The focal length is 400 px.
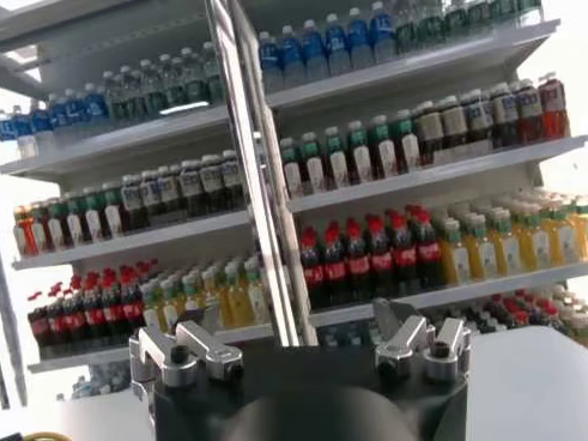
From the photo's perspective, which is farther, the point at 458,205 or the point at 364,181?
the point at 458,205

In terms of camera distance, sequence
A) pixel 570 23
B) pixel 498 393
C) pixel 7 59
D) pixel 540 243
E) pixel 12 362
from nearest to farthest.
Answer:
pixel 498 393 < pixel 540 243 < pixel 570 23 < pixel 7 59 < pixel 12 362

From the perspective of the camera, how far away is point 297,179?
1.229 metres

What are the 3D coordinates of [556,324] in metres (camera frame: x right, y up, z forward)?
(0.745, -0.295, 1.130)

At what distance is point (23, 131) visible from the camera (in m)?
1.365

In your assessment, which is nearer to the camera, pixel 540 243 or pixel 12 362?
pixel 540 243

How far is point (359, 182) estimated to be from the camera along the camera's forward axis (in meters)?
1.218

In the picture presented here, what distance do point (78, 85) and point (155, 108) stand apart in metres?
0.640

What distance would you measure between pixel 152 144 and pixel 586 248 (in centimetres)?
141.3

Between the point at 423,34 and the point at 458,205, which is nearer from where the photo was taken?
the point at 423,34

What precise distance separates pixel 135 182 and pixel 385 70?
34.18 inches

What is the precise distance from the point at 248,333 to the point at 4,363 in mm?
1609

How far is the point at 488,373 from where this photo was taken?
1.765 ft

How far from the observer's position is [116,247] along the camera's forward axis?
50.98 inches

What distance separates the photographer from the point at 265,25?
1463 mm

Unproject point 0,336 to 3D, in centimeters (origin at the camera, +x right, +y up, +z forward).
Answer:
(-150.9, -59.4, 199.0)

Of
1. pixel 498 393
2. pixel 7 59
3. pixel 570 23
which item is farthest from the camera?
pixel 7 59

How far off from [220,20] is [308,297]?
0.830 metres

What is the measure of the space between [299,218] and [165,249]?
55.1 centimetres

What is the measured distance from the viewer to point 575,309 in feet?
3.913

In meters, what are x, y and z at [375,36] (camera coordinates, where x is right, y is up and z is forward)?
(0.249, 0.562, 1.224)

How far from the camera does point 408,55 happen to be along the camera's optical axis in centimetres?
119.8

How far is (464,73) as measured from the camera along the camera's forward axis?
54.47 inches
